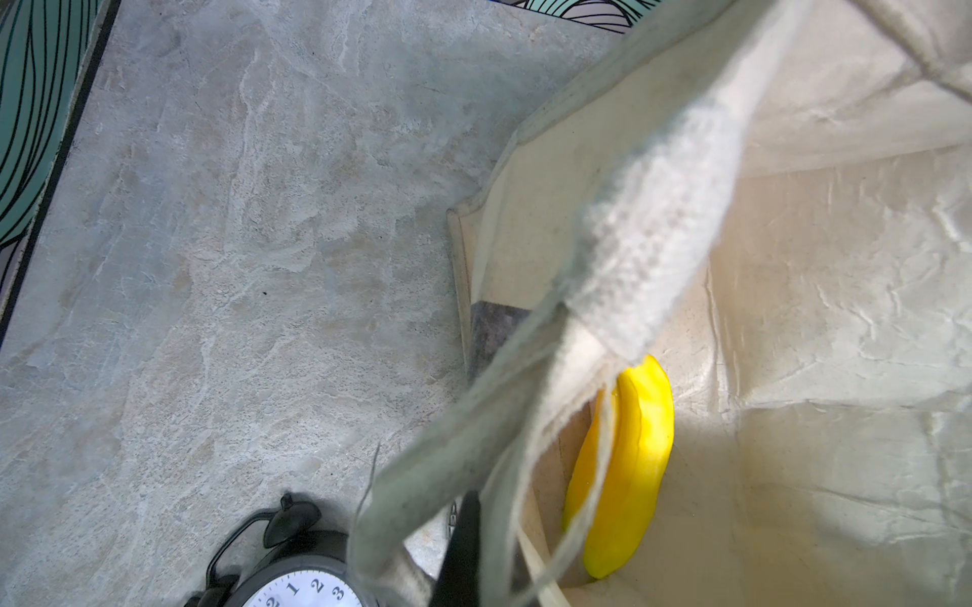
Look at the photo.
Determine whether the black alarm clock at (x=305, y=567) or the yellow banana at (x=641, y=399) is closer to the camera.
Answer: The black alarm clock
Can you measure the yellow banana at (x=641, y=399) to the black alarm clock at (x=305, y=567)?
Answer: Approx. 25.5 centimetres
